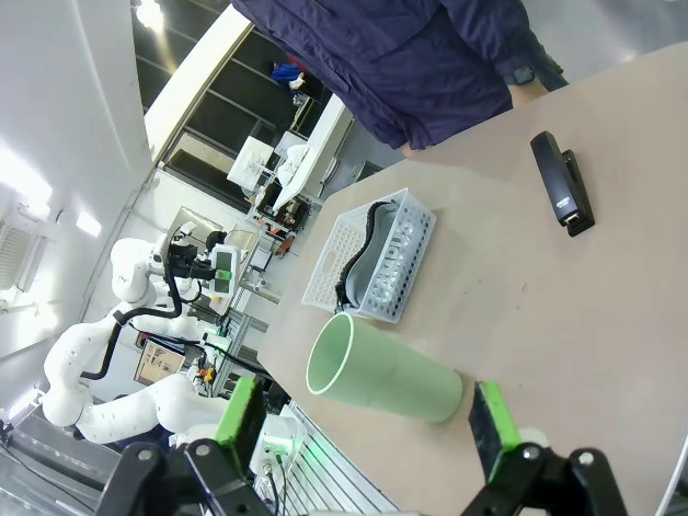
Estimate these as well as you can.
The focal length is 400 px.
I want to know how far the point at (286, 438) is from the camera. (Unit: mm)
That's 997mm.
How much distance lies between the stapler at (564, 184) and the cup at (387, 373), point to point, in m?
Somewhere around 0.260m.
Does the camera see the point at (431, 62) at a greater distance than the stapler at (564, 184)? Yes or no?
Yes
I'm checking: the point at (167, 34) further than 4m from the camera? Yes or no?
Yes
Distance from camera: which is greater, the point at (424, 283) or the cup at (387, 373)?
The point at (424, 283) is deeper.
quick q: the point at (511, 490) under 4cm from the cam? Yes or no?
No
